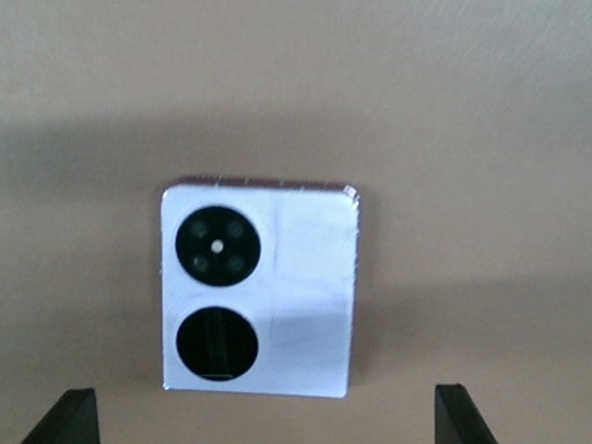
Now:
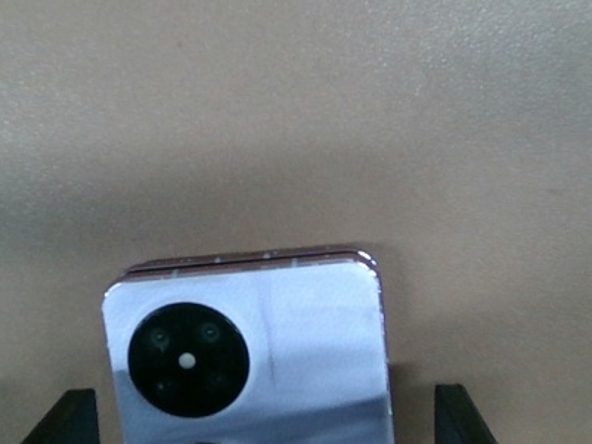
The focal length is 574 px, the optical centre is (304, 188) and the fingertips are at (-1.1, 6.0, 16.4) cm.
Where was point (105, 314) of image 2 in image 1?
[162, 206]
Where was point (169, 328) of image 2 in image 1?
[207, 222]
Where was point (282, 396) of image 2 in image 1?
[279, 280]
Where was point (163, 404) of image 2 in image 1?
[195, 274]
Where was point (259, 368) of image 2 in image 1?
[266, 259]
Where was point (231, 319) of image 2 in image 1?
[251, 222]
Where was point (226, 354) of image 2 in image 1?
[245, 246]
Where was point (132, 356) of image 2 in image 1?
[178, 237]
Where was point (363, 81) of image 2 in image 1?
[369, 68]
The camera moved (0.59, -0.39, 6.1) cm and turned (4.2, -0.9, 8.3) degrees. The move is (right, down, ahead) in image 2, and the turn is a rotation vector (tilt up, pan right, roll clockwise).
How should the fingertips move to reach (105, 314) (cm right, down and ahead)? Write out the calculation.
Match in image 1: (162, 206)
Lens distortion: small
Without the rotation = (162, 206) rotated by (-4.2, 0.9, -8.3) degrees = (178, 268)
Shift in x = 178 − 105 = 73 px
Pixels from centre = 178 − 304 = -126 px
Depth = (focal length × move right − pixels from centre × move ahead) / shift = (574 × 0.59 − (-126) × 6.1) / 73 = (338.66 − (-768.6)) / 73 = 1107.26 / 73 = 15.2 cm
Right of the camera = (x − centre x) × depth / focal length = (105 − 304) × 15.2 / 574 = -5.3 cm
Down from the camera = (y − centre y) × depth / focal length = (314 − 188) × 15.2 / 574 = 3.3 cm
Offset = (right, down, depth) − fingertips = (-5.3, 3.3, 15.2) − (-1.1, 6.0, 16.4) = (-4.2, -2.7, -1.2) cm
If I closed now, would that point be between the fingertips? no
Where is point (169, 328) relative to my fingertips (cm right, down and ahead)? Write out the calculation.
Match in image 1: (207, 222)
Lens distortion: small
Without the rotation = (207, 222) rotated by (-4.2, 0.9, -8.3) degrees = (224, 277)
Shift in x = 224 − 169 = 55 px
Pixels from centre = 224 − 304 = -80 px
Depth = (focal length × move right − pixels from centre × move ahead) / shift = (574 × 0.59 − (-80) × 6.1) / 55 = (338.66 − (-488)) / 55 = 826.66 / 55 = 15.0 cm
Right of the camera = (x − centre x) × depth / focal length = (169 − 304) × 15.0 / 574 = -3.5 cm
Down from the camera = (y − centre y) × depth / focal length = (328 − 188) × 15.0 / 574 = 3.7 cm
Offset = (right, down, depth) − fingertips = (-3.5, 3.7, 15.0) − (-1.1, 6.0, 16.4) = (-2.4, -2.3, -1.4) cm
If I closed now, would that point be between the fingertips? no
